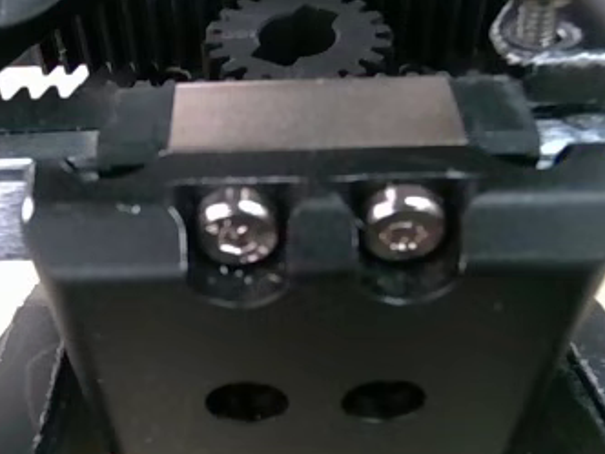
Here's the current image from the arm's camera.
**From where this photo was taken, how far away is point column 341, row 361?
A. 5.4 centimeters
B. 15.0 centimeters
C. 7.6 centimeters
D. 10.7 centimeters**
A. 5.4 centimeters

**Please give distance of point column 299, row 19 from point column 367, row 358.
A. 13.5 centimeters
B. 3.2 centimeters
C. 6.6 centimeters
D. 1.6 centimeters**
B. 3.2 centimeters

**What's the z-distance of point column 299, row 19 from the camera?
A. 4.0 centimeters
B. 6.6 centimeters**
B. 6.6 centimeters

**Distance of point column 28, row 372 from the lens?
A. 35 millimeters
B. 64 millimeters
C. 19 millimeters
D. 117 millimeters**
B. 64 millimeters

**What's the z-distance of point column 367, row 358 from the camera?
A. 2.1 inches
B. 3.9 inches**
A. 2.1 inches

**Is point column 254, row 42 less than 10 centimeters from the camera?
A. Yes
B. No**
A. Yes

